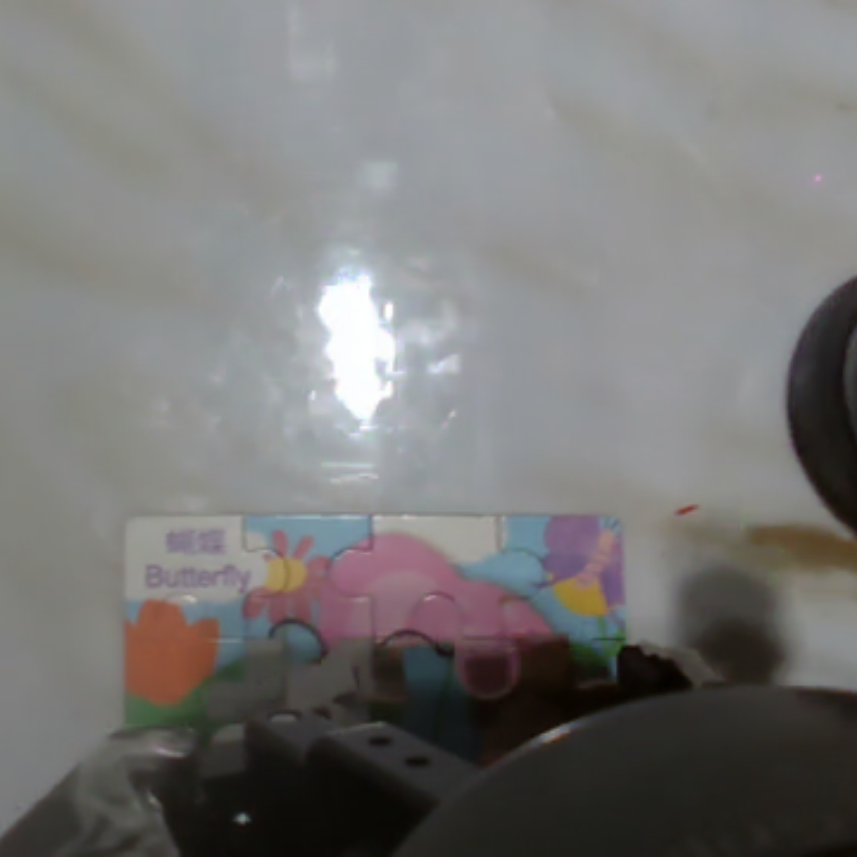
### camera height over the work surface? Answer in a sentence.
The camera is 0.264 metres above the work surface.

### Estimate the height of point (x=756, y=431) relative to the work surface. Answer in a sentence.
Relative to the work surface, the height of point (x=756, y=431) is 0.000 metres.

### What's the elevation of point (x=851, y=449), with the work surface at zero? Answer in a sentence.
Relative to the work surface, the height of point (x=851, y=449) is 0.024 metres.

